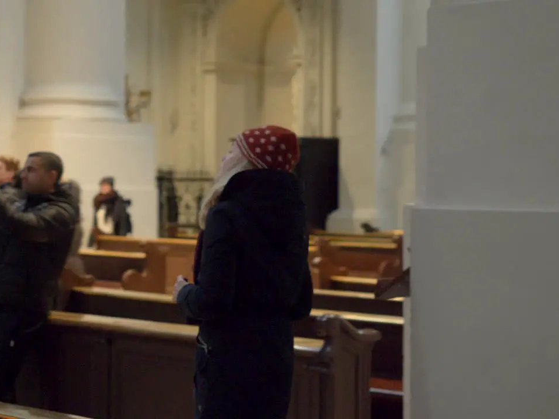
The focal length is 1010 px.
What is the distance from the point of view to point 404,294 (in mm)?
3009

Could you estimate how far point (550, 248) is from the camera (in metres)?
2.70

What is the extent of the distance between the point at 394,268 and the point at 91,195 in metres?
5.44

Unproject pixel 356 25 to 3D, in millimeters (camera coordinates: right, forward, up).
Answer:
(1189, 15543, 2841)

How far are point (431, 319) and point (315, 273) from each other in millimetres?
4546

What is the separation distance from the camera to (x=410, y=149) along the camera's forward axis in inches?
567

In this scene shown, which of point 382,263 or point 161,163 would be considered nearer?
point 382,263

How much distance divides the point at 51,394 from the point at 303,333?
4.15 feet

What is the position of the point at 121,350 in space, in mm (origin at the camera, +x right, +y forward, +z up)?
(-735, 4701, -659)

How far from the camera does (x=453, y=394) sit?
9.52ft

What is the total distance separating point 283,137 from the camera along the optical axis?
118 inches

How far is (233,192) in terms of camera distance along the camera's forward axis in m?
2.95

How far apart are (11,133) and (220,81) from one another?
7.19 meters

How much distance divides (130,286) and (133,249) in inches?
85.0

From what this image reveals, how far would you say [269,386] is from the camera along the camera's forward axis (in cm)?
295

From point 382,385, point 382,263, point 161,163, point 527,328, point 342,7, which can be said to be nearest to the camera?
point 527,328

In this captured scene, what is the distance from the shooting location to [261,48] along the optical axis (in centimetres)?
1972

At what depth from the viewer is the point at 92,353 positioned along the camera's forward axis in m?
4.81

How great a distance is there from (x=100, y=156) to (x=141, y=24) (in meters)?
6.81

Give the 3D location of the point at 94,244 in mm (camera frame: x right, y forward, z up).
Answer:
(-2029, 11056, -380)

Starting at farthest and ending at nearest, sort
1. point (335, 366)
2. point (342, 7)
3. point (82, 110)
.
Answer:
point (342, 7)
point (82, 110)
point (335, 366)

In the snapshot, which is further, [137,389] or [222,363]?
[137,389]

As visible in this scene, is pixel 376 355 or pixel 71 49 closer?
pixel 376 355
